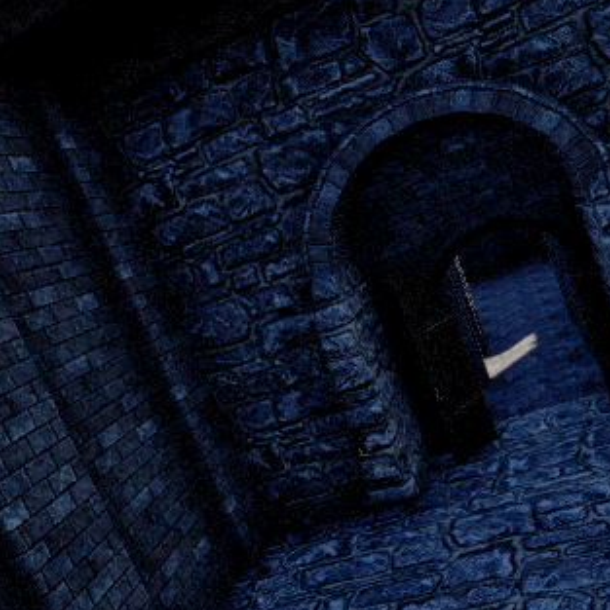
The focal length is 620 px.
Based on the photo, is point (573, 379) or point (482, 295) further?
point (482, 295)

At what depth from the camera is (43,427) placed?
208 inches

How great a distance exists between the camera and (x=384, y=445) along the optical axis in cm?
715

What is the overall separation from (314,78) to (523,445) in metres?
5.08

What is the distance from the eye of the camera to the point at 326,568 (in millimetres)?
6793

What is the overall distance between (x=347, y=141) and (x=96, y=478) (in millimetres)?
4224

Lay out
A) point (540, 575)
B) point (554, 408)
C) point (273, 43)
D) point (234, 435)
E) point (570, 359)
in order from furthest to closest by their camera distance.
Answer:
1. point (570, 359)
2. point (554, 408)
3. point (234, 435)
4. point (273, 43)
5. point (540, 575)

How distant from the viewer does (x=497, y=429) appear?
854 centimetres

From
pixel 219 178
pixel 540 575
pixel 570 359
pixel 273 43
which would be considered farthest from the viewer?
pixel 570 359

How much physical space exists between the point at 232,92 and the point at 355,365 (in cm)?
330

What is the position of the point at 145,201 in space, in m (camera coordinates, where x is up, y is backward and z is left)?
(1.20, -7.58, 1.86)

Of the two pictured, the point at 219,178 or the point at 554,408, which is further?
the point at 554,408

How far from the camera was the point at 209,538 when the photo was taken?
717cm

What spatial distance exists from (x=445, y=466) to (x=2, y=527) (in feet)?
17.5

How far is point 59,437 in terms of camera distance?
17.7 ft

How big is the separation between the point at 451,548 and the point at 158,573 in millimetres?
2965

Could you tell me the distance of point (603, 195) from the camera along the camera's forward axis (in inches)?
239

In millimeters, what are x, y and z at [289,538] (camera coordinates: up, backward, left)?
(-3011, -7851, 180)

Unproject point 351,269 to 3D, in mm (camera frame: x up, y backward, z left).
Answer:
(425, -7936, -618)

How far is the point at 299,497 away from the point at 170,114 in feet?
16.0

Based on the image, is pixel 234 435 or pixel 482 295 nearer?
pixel 234 435

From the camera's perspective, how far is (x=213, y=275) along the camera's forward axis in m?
7.54

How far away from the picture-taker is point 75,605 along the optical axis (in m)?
4.93
